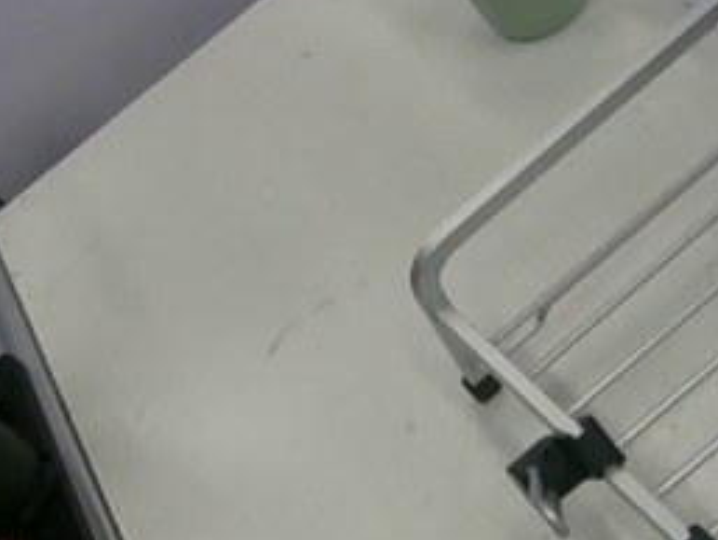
Is it point (671, 437) or point (110, 482) that's closer to the camera?
=> point (671, 437)
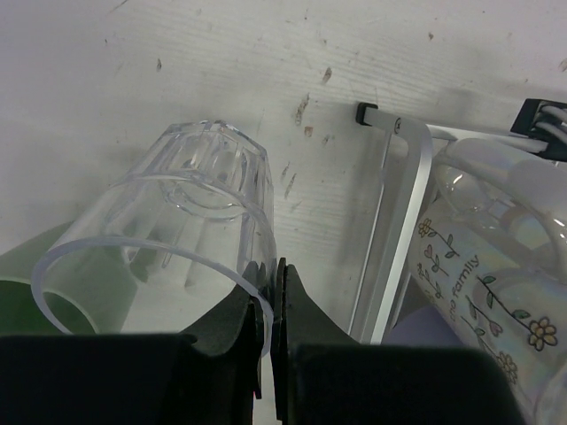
Is it point (312, 264) or point (391, 59) that's closer to the camera?
=> point (391, 59)
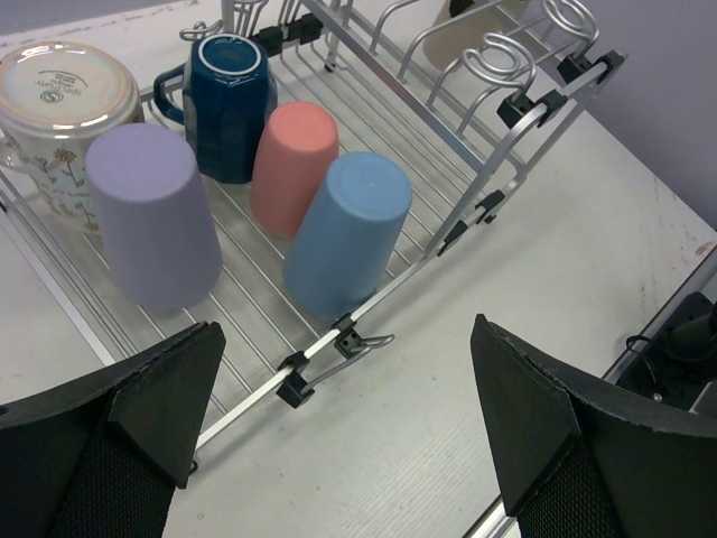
Is it point (207, 81) or point (18, 39) that's closer to the camera?
=> point (207, 81)
